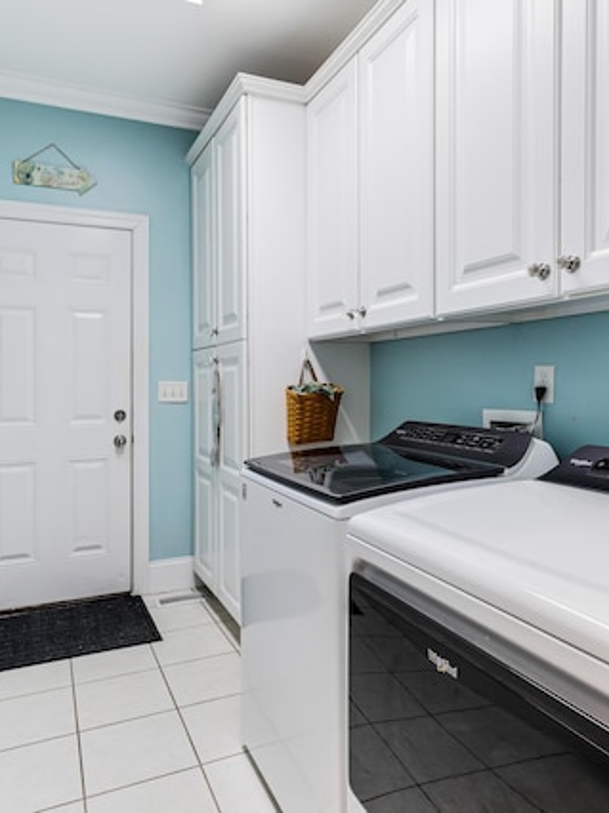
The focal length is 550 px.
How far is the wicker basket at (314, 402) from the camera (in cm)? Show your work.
Edge pixels: (309, 358), (291, 447)
Physical size ≈ 36.7 cm
Apparent size = √((309 − 291)² + (447 − 358)²) = 91 px
Depth = focal length × physical size ÷ apparent size = 550 × 36.7 ÷ 91 = 221.8 cm
